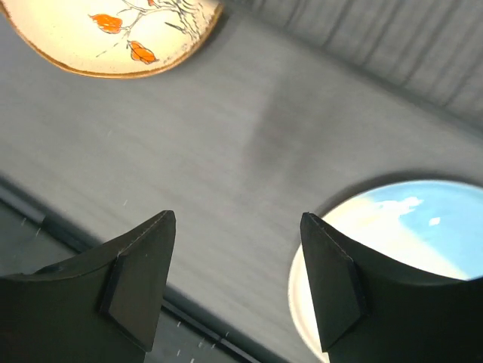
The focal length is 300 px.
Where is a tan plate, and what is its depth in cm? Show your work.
Location: (94, 38)
Edge pixels: (23, 39), (205, 39)
Apparent size = 205 - 23 = 182 px
Real size ≈ 15.3 cm
Distance = focal length · real size / apparent size = 300 · 15.3 / 182 = 25.2 cm
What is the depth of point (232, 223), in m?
0.28
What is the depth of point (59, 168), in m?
0.32
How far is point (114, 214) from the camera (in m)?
0.32
